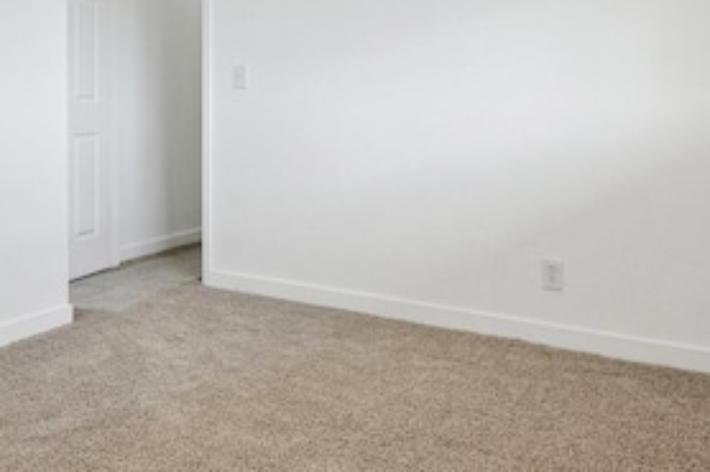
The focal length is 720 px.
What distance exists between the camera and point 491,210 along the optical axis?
317cm

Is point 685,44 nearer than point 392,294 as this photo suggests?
Yes

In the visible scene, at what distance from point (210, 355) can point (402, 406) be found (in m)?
0.77

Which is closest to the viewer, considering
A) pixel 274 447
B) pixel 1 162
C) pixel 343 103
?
pixel 274 447

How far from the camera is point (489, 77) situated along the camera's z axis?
308 centimetres

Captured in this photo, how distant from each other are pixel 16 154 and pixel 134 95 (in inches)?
62.3

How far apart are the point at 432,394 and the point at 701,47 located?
60.2 inches

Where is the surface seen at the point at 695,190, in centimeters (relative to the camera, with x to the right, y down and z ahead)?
(117, -19, 282)

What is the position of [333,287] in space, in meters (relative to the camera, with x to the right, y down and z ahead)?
(-0.13, 0.22, 3.55)

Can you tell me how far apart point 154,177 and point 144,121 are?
0.39 metres

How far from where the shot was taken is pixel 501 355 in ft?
9.73

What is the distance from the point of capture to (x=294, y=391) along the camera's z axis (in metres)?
2.48

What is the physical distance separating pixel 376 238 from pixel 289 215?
0.46 meters

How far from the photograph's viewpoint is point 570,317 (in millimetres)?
3091

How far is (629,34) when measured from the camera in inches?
111

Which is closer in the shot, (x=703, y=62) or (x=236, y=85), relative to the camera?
(x=703, y=62)

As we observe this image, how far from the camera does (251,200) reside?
3.68m

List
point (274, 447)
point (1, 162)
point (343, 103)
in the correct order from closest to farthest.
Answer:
point (274, 447), point (1, 162), point (343, 103)

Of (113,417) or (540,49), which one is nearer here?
(113,417)

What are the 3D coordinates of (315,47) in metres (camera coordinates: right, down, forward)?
(-0.20, -0.91, 3.40)

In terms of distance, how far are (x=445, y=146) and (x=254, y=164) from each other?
996mm

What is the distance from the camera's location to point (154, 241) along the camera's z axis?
4601 millimetres

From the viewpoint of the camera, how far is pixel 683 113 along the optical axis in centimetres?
279
